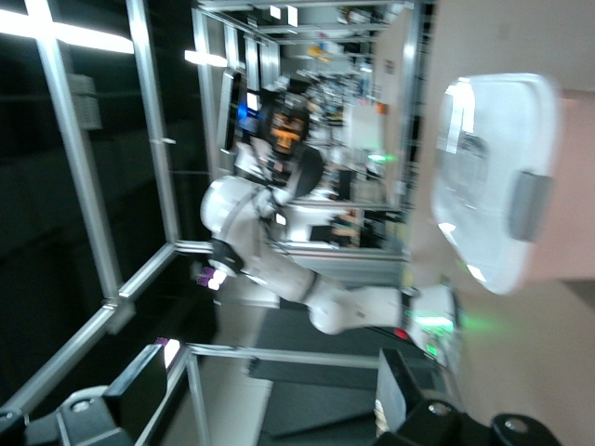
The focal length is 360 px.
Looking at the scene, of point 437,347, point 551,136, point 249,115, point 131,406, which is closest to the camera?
point 131,406

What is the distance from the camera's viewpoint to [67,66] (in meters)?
1.05

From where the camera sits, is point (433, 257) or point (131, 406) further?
point (433, 257)

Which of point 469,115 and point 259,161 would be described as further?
point 259,161

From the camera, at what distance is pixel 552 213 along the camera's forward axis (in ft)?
1.13

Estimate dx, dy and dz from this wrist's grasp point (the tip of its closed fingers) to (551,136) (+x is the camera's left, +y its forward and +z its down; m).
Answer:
(-0.233, 0.151, -0.138)

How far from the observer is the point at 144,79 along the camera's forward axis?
1.53 meters

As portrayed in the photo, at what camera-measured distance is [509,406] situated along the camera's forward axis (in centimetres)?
66.2

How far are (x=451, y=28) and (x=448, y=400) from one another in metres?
1.29

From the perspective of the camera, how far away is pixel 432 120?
4.336 ft

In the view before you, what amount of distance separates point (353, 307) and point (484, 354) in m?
0.34

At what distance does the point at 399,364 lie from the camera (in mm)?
129

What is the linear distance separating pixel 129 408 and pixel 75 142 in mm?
1216

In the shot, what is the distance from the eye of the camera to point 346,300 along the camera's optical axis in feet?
3.22

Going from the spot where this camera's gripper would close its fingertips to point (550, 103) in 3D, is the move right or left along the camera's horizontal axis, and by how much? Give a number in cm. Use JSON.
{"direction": "right", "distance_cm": 23.4}

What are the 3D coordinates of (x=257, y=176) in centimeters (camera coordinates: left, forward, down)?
(7.6, 65.1, -8.8)

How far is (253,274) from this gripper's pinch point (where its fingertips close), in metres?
0.76

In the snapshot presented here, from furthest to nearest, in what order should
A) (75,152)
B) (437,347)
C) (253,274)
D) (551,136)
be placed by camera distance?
(75,152) → (437,347) → (253,274) → (551,136)

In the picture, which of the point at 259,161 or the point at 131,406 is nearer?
the point at 131,406

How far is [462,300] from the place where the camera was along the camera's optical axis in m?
0.94

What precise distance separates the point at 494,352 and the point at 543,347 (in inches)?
7.50

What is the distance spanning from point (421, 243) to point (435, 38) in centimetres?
78.0

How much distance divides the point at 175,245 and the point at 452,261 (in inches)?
49.86

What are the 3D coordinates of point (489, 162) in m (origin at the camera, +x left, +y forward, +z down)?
(-0.222, 0.418, -0.073)

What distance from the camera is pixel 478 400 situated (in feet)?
2.66

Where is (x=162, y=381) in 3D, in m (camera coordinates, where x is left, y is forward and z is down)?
(0.056, 0.145, 0.064)

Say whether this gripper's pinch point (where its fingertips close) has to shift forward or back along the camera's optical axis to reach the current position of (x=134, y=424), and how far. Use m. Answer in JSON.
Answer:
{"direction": "back", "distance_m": 0.044}
